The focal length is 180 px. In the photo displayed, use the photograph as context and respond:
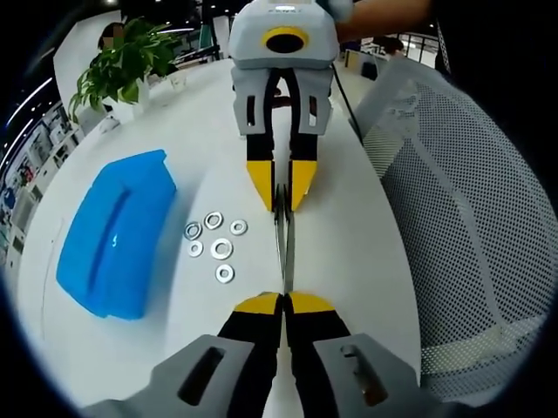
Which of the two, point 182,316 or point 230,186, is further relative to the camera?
point 230,186

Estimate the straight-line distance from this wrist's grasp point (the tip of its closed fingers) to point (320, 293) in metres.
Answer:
0.027

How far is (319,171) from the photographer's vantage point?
20.2cm

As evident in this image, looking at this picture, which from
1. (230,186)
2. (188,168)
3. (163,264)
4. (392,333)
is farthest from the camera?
(188,168)

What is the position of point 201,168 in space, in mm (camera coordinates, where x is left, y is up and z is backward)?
(101, 52, -211)

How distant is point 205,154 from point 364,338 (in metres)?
0.256

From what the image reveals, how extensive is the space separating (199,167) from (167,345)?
0.660 ft

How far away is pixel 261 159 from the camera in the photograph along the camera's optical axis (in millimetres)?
144

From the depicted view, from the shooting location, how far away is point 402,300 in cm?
11.4

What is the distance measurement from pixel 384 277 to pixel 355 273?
2.7 cm

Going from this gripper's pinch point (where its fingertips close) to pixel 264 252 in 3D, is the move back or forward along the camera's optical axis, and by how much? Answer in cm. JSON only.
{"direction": "forward", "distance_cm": 3.1}

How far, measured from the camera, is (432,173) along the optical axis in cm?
16.8

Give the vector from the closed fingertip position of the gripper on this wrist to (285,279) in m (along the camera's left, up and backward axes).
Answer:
(0.001, 0.006, -0.017)

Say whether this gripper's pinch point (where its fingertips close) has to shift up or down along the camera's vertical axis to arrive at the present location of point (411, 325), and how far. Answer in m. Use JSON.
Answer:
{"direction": "down", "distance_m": 0.036}

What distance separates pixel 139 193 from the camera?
123mm

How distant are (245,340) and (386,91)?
1.119ft

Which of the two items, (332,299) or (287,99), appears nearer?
(332,299)

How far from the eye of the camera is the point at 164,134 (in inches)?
11.23

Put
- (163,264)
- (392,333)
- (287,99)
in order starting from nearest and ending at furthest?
(392,333) < (163,264) < (287,99)

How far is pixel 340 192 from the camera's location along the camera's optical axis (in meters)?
0.182

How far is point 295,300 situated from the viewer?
10.1 cm

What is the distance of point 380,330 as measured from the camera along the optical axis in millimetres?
102

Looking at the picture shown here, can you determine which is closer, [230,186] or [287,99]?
[287,99]

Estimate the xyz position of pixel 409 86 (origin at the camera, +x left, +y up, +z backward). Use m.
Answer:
(-0.190, 0.185, -0.178)

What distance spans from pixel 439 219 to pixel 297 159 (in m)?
0.173

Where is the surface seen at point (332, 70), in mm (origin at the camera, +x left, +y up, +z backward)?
(-42, 116, -117)

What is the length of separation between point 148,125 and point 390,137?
0.522 meters
